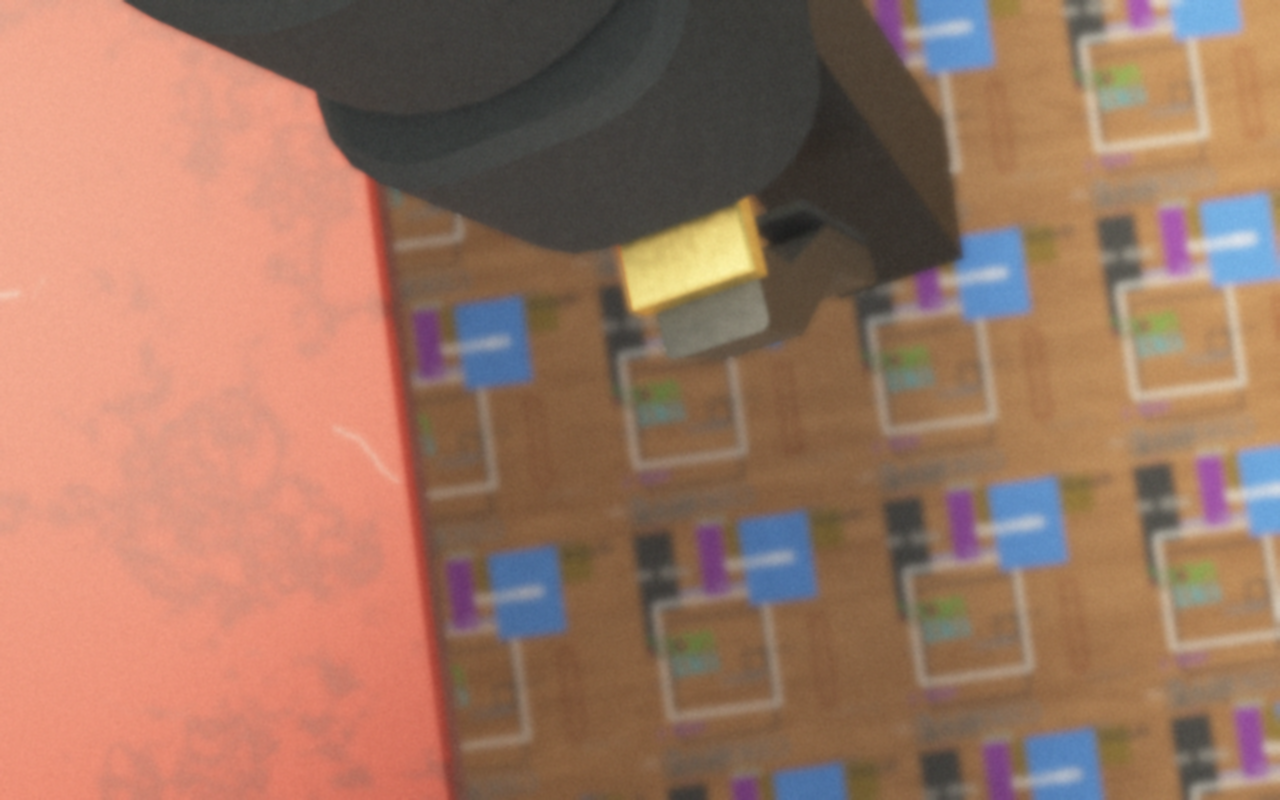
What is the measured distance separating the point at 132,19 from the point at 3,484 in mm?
110

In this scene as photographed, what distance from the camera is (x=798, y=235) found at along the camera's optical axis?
1.222ft

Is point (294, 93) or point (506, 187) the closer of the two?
point (506, 187)

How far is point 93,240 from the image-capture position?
49.8 centimetres

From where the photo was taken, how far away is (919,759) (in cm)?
130.8

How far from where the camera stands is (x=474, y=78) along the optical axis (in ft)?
0.89

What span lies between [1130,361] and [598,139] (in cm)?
108.3

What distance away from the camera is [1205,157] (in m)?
1.33

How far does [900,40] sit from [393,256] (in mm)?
861

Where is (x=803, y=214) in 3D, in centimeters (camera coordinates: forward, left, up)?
(36.9, -2.8, 3.1)

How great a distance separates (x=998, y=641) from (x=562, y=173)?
1061 millimetres

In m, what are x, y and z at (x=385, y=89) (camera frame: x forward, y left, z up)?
(0.270, 0.031, 0.038)

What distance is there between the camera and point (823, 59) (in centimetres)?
37.5

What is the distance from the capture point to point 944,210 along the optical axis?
1.388 feet

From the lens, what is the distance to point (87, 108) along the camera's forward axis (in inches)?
19.67

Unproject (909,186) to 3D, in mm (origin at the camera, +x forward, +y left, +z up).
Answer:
(406, -50, 40)

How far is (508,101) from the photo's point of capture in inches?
10.99

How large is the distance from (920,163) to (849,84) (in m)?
0.04

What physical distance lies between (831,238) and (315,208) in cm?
16.4

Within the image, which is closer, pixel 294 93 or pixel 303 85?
pixel 303 85

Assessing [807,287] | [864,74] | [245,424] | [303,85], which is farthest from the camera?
[245,424]

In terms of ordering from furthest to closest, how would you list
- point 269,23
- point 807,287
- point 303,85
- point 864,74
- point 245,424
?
point 245,424
point 864,74
point 807,287
point 303,85
point 269,23

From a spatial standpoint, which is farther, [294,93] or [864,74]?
[294,93]
